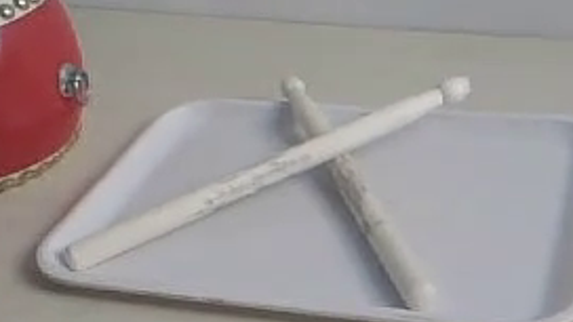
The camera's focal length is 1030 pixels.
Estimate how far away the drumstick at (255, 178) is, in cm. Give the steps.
Physical span ≈ 23.3 cm
Opposite edges: (64, 262), (468, 86)
Span in the image = √((468 − 64)² + (262 − 86)²) = 441 px
Distance from the camera = focal length × physical span ÷ span in the image = 1030 × 23.3 ÷ 441 = 54.4 cm
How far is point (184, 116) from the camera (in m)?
0.643
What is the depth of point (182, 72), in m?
0.717
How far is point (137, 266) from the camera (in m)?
0.510
